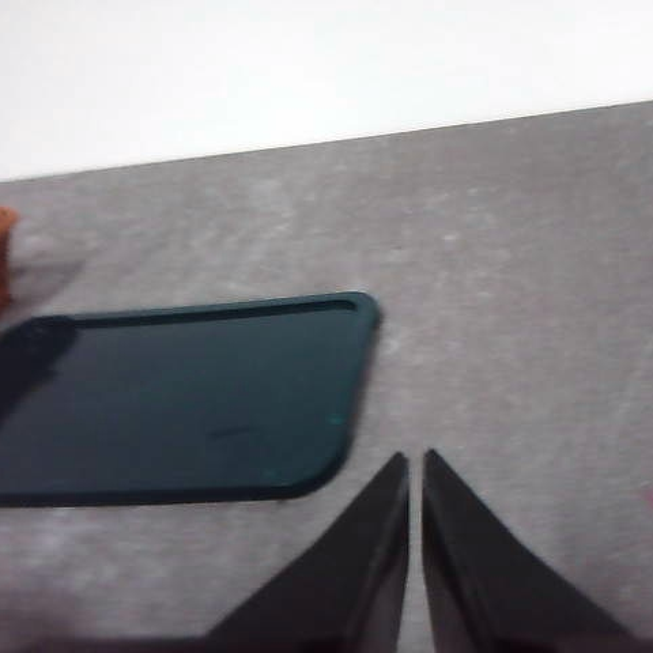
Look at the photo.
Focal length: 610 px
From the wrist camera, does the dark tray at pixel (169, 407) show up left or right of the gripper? Left.
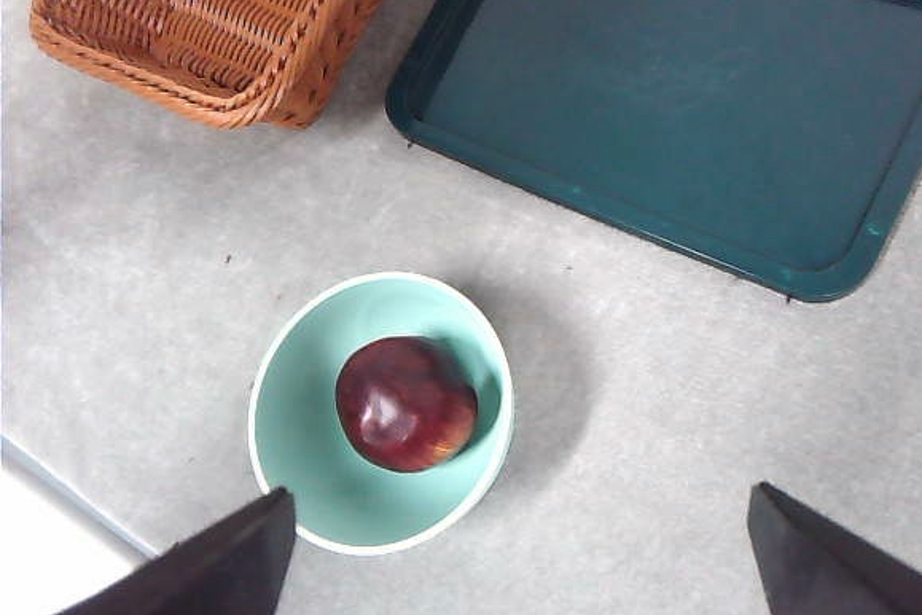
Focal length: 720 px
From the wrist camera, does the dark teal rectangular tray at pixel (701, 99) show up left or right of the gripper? Right.
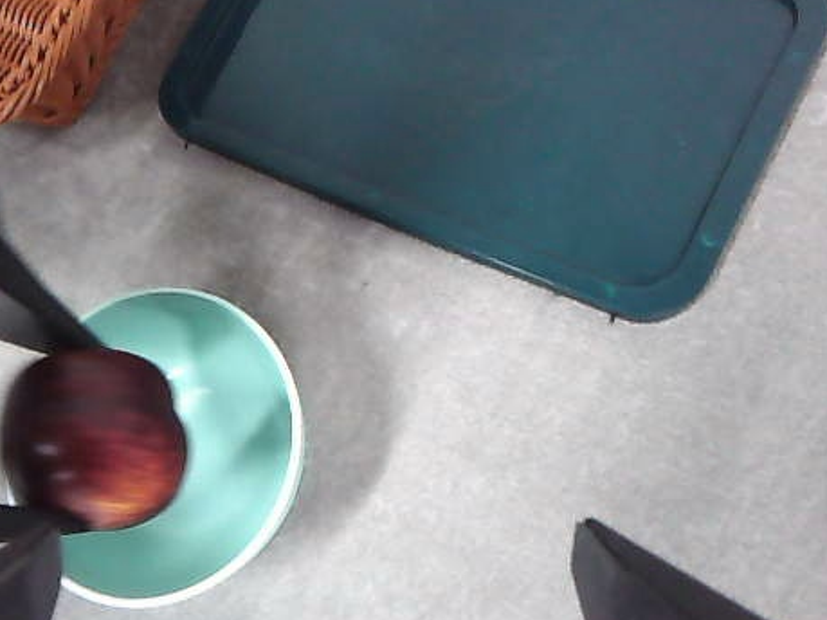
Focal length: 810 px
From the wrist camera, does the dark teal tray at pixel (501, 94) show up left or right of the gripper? Right.
